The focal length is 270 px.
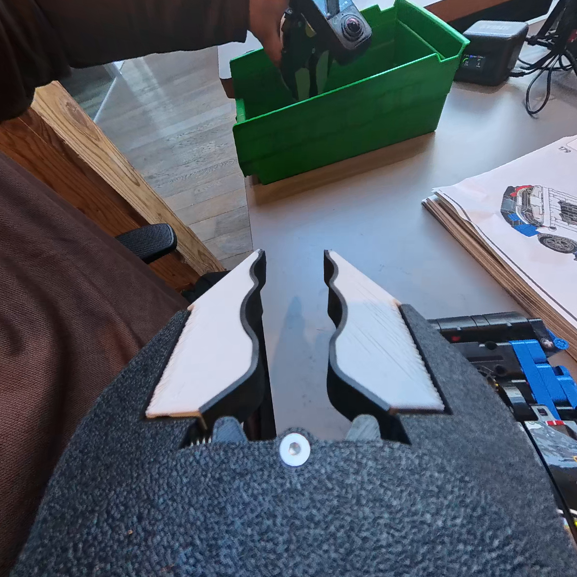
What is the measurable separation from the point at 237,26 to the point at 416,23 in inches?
9.76

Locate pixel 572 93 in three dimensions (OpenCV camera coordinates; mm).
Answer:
(381, -262, 331)

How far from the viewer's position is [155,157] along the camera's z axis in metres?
2.02

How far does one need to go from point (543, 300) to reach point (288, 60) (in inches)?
15.54

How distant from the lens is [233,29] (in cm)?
32.6

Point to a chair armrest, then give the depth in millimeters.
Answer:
(148, 241), 457 millimeters

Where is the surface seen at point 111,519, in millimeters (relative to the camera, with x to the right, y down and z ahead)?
(-28, 37, 45)

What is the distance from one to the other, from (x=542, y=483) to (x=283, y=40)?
0.44 metres

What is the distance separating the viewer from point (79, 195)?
647 millimetres

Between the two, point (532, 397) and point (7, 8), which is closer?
point (532, 397)

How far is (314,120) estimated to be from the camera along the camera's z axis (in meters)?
0.32

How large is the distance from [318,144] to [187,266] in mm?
705

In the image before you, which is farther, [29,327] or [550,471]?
[29,327]

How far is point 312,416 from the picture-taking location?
238 mm

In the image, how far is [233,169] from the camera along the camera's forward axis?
166.6cm

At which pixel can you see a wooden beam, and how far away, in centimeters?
(101, 169), 64.0 centimeters

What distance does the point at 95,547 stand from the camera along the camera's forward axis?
4.2 cm

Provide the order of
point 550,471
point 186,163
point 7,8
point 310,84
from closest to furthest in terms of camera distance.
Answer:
point 550,471 → point 7,8 → point 310,84 → point 186,163

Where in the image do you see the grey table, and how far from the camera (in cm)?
[374,237], 30.9 cm

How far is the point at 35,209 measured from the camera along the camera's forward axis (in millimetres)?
249

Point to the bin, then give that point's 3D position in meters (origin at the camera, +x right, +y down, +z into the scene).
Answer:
(340, 128), at (0.069, -0.211, 0.338)
